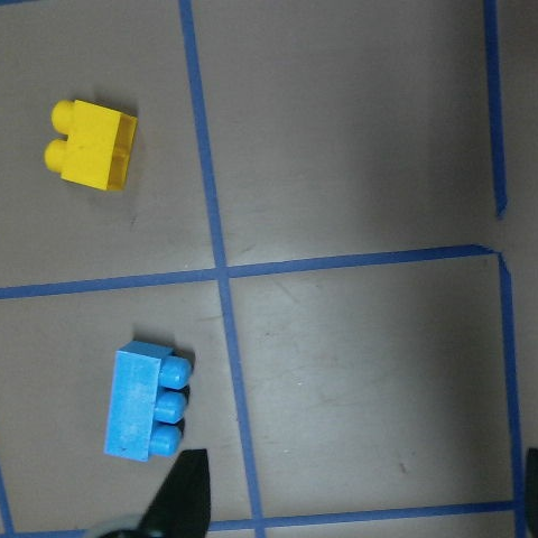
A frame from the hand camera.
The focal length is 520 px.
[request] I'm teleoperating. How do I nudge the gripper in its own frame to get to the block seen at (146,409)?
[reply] left by 17.0 cm, down by 9.1 cm and forward by 26.9 cm
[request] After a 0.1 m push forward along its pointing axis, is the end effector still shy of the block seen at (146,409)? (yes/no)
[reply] yes
